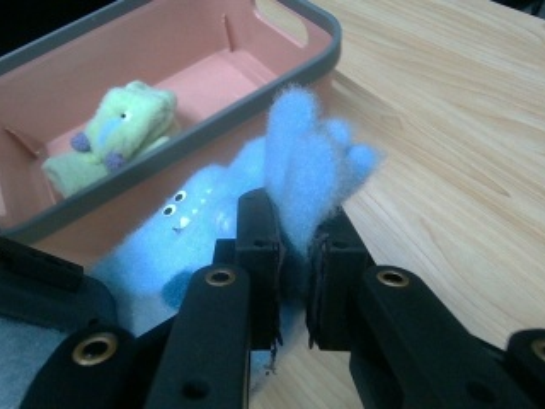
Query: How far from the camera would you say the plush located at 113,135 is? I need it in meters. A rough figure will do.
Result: 0.28 m
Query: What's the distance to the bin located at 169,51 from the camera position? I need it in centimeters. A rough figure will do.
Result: 37 cm
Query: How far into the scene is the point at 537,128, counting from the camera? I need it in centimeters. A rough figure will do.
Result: 29 cm
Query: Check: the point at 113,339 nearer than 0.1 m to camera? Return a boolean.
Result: True
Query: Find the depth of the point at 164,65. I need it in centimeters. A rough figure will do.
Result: 37 cm
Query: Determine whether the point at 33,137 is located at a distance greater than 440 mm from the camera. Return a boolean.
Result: False
